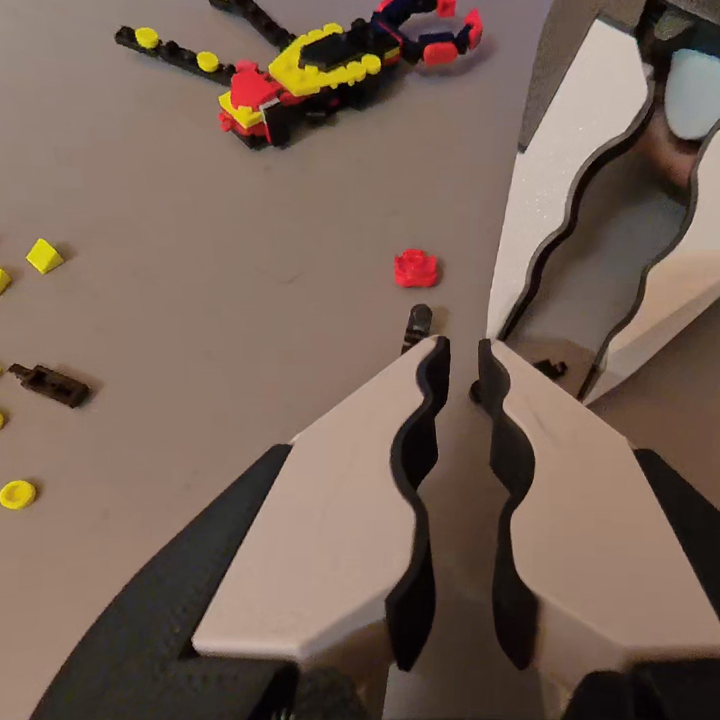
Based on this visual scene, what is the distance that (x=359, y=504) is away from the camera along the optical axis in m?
0.084

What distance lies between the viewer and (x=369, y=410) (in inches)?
4.18

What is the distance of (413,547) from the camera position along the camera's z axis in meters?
0.075

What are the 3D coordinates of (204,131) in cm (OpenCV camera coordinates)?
(-5.8, -9.1, 24.7)

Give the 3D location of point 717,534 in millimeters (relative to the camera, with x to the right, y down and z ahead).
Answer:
(52, 26, 68)

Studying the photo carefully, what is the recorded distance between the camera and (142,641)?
0.069 metres

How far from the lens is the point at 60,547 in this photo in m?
0.170

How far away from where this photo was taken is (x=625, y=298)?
0.205 metres

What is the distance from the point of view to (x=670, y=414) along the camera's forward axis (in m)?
0.180

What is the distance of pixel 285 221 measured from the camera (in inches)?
8.84

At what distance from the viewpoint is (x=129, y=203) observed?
9.02 inches
